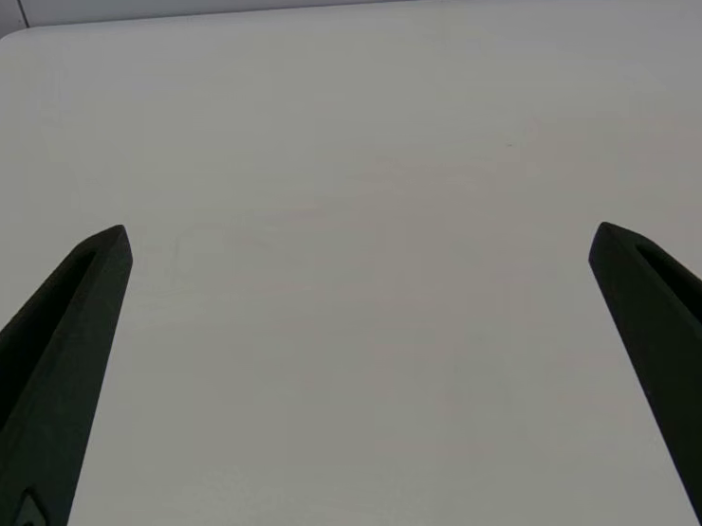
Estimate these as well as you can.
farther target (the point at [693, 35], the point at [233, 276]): the point at [693, 35]
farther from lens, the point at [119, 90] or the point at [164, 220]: the point at [119, 90]
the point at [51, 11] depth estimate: 57 cm
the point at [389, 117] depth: 42 cm
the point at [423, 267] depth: 30 cm
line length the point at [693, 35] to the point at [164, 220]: 45 cm
